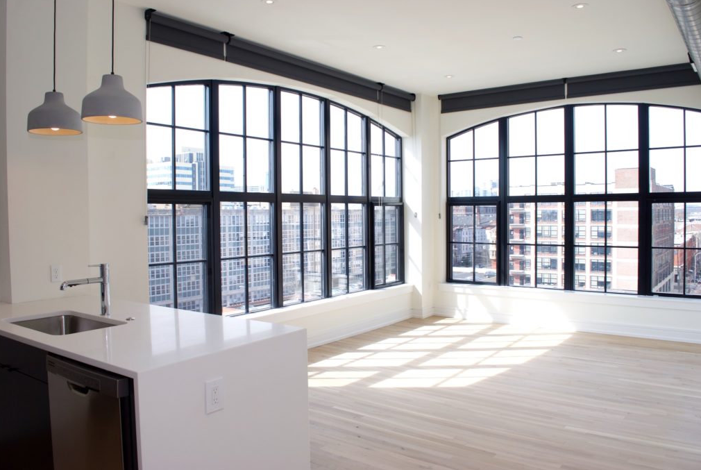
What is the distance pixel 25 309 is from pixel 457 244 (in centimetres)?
560

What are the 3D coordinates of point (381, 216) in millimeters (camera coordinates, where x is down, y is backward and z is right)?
(-237, -6932, 404)

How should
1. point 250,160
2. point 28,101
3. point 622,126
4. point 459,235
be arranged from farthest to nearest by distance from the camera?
point 459,235 > point 622,126 > point 250,160 > point 28,101

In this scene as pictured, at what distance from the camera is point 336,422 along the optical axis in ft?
12.1

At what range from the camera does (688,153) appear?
5.94 m

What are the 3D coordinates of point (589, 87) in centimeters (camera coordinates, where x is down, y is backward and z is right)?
(-177, -635, 287)

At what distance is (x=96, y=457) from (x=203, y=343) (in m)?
0.56

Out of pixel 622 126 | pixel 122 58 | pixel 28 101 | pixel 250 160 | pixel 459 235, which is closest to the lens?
pixel 28 101

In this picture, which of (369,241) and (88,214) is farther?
(369,241)

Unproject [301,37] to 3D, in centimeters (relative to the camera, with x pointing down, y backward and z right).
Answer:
(-179, -480, -44)

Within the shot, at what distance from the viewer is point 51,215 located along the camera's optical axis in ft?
11.0

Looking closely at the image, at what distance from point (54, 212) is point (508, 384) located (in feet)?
12.0

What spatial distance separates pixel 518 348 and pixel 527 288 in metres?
1.47

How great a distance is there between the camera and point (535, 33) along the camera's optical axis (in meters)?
4.75

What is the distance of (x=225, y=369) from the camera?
7.07 ft

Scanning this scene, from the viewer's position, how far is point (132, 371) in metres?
1.85

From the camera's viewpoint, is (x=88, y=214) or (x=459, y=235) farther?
(x=459, y=235)

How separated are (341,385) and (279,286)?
1.34 metres

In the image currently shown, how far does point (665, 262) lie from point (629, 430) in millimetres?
3308

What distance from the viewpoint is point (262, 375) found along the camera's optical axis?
2305 millimetres

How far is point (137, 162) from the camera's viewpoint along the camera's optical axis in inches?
159

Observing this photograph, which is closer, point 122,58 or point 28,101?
point 28,101

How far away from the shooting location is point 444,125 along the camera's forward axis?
7.42 metres
